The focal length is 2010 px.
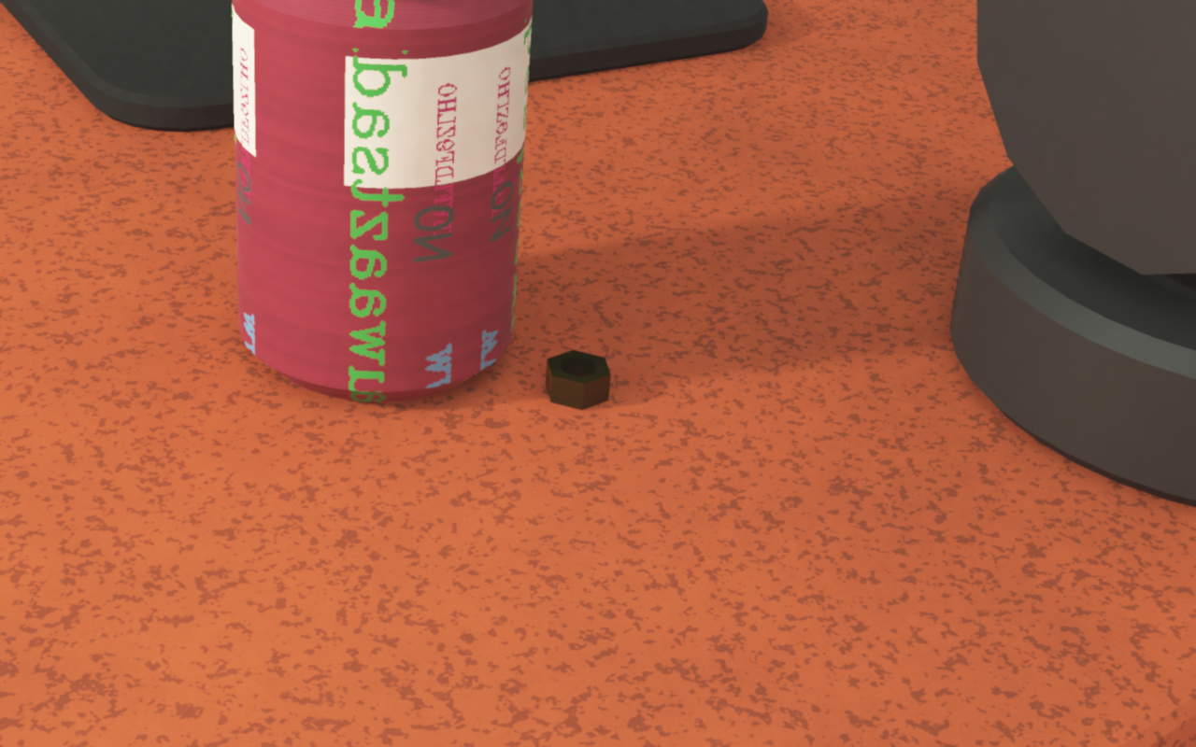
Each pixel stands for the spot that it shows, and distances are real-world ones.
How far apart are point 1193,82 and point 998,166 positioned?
0.582 ft

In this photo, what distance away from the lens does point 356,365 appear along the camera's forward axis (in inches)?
16.40

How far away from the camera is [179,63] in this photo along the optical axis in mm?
559

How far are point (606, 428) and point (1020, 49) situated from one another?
4.64 inches

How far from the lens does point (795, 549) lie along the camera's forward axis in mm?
391

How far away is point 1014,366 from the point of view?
1.410ft

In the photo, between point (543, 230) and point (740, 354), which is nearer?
point (740, 354)

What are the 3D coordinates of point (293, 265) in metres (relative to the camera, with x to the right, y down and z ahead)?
(-0.062, -0.022, 0.409)

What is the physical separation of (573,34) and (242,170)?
20.9cm

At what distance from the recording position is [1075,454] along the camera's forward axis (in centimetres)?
42.1

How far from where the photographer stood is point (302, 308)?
0.41 metres

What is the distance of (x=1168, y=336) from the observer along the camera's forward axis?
0.41 metres

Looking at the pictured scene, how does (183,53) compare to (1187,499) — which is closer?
(1187,499)

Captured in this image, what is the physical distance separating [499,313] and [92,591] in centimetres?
11.0

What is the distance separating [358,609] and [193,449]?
0.208 ft

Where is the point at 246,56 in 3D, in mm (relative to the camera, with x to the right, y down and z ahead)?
(-70, -63, 398)

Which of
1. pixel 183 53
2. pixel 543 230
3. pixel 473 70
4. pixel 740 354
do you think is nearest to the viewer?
pixel 473 70

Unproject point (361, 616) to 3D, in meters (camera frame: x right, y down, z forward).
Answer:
(-0.043, 0.044, 0.363)

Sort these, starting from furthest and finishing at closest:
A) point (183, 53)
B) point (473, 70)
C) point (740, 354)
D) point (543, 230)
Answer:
1. point (183, 53)
2. point (543, 230)
3. point (740, 354)
4. point (473, 70)

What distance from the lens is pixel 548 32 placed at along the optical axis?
601 mm

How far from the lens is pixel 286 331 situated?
41.8 centimetres

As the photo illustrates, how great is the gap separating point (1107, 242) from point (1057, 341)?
0.075ft
